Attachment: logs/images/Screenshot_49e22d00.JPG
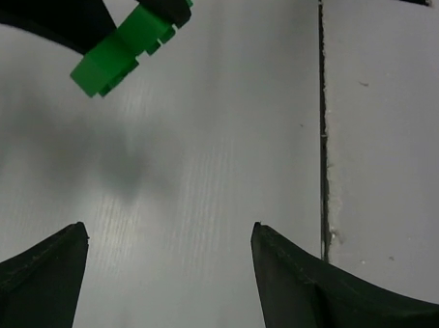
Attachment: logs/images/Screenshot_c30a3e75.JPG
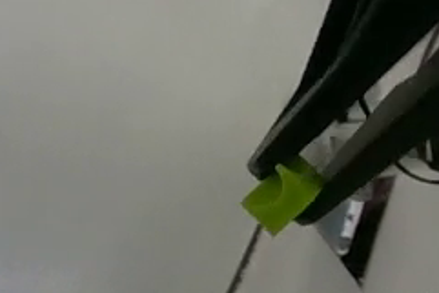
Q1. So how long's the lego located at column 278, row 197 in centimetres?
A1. 2.1

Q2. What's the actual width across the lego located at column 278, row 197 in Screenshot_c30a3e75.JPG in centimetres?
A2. 1.3

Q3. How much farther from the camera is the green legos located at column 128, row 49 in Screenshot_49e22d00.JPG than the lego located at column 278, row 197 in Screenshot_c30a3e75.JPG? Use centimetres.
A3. 3.2

